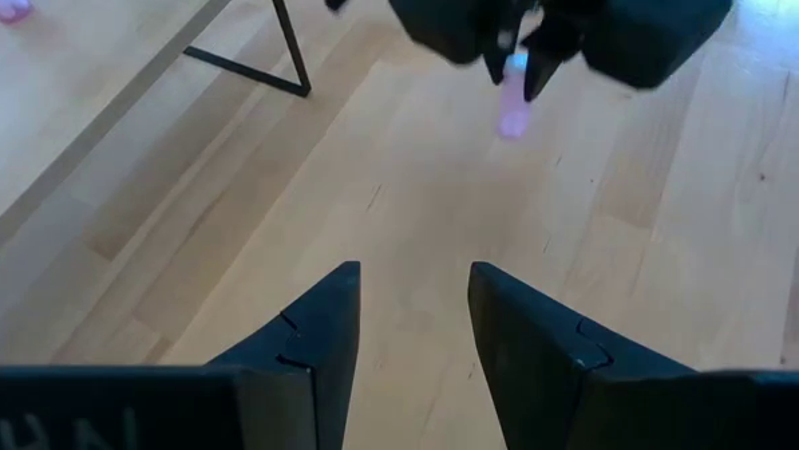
Query: Estimate the camera's range to the pink bottle at pixel (3, 6). Roughly is fine.
Result: 11 inches.
Query: how far to strafe and how far to raise or lower to aim at the pink bottle at pixel (3, 6)
Roughly is fine.
Result: Left by 10 inches / up by 3 inches.
